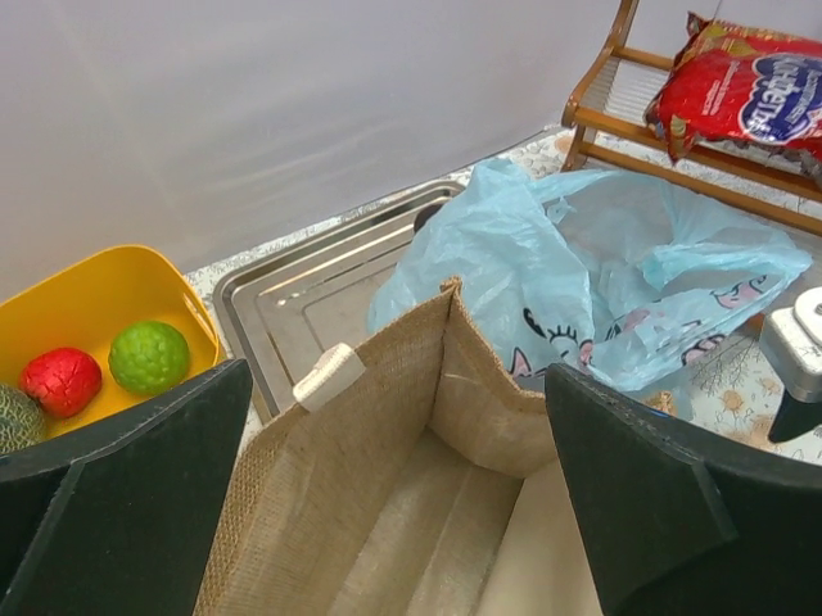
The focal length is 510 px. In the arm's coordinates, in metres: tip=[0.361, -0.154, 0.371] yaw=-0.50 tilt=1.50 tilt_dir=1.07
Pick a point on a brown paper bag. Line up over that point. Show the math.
Brown paper bag: at (373, 499)
Going straight down, the gripper lands at: (416, 569)
Gap right in the picture ≈ -0.037 m
Gap up in the picture ≈ 0.053 m
Picture right, in the arm's axes = (cos(yaw), sin(yaw)) = (cos(-0.50), sin(-0.50)) = (0.878, -0.479)
Picture up, in the arm's axes = (-sin(yaw), cos(yaw)) = (0.479, 0.878)
Move = gap right · picture right + gap up · picture up = -0.037 · (0.878, -0.479) + 0.053 · (0.479, 0.878) = (-0.007, 0.064) m
Goal = tip + move = (0.361, -0.154) + (-0.007, 0.064) = (0.354, -0.090) m
Distance to move = √((-0.007)² + 0.064²) = 0.064 m
Lined up before moving (within 0.02 m)? 0.064 ≥ 0.02, so no
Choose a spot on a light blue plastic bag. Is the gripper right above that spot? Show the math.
Light blue plastic bag: at (618, 275)
Going straight down, the gripper lands at: (416, 569)
Gap right in the picture ≈ 0.209 m
Gap up in the picture ≈ 0.256 m
Picture right, in the arm's axes = (cos(yaw), sin(yaw)) = (cos(-0.50), sin(-0.50)) = (0.878, -0.479)
Picture up, in the arm's axes = (-sin(yaw), cos(yaw)) = (0.479, 0.878)
Move = gap right · picture right + gap up · picture up = 0.209 · (0.878, -0.479) + 0.256 · (0.479, 0.878) = (0.306, 0.125) m
Goal = tip + move = (0.361, -0.154) + (0.306, 0.125) = (0.667, -0.029) m
Distance to move = √(0.306² + 0.125²) = 0.331 m
Lined up (within 0.02 m)? 0.331 ≥ 0.02, so no
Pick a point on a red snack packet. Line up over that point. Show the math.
Red snack packet: at (743, 84)
Going straight down, the gripper lands at: (416, 569)
Gap right in the picture ≈ 0.280 m
Gap up in the picture ≈ 0.326 m
Picture right, in the arm's axes = (cos(yaw), sin(yaw)) = (cos(-0.50), sin(-0.50)) = (0.878, -0.479)
Picture up, in the arm's axes = (-sin(yaw), cos(yaw)) = (0.479, 0.878)
Move = gap right · picture right + gap up · picture up = 0.280 · (0.878, -0.479) + 0.326 · (0.479, 0.878) = (0.402, 0.152) m
Goal = tip + move = (0.361, -0.154) + (0.402, 0.152) = (0.763, -0.002) m
Distance to move = √(0.402² + 0.152²) = 0.430 m
Lined up before moving (within 0.02 m)? 0.430 ≥ 0.02, so no
